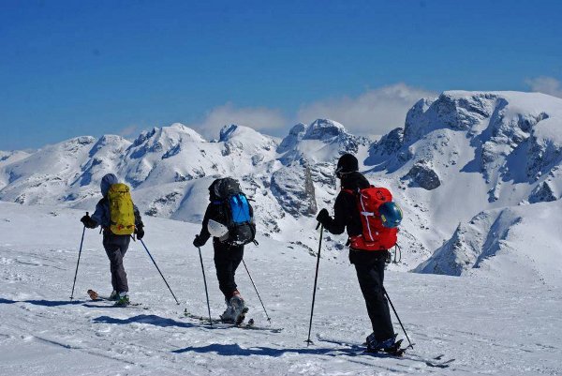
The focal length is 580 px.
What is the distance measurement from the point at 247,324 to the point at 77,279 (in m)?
6.76

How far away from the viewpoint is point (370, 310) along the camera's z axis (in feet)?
25.0

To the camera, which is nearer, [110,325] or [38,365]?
[38,365]

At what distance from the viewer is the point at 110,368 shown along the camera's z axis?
21.2ft

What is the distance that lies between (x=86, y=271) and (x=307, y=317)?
26.2ft

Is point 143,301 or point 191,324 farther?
point 143,301

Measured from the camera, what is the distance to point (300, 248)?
3306 centimetres

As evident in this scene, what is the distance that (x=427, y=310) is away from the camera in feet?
38.8

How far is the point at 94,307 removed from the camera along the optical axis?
1053cm

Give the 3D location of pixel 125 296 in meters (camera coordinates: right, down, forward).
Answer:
(-2.94, 2.06, 10.95)

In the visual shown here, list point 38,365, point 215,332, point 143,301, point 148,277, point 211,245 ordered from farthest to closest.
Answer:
point 211,245 → point 148,277 → point 143,301 → point 215,332 → point 38,365

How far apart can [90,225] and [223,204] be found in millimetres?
3305

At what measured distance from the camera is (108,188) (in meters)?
11.1

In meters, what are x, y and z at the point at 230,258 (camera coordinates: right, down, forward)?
(-0.82, 1.16, 9.50)

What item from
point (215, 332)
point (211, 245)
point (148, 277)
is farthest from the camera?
point (211, 245)

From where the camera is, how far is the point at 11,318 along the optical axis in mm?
9047

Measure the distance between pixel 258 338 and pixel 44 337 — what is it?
2.95 m

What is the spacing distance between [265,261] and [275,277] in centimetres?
468

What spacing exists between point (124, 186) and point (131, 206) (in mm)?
442

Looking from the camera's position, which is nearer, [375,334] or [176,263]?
[375,334]

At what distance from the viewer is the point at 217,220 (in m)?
9.31

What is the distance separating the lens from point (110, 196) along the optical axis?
11078 mm

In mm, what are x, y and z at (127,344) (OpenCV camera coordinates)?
(-2016, 2059, 7602)
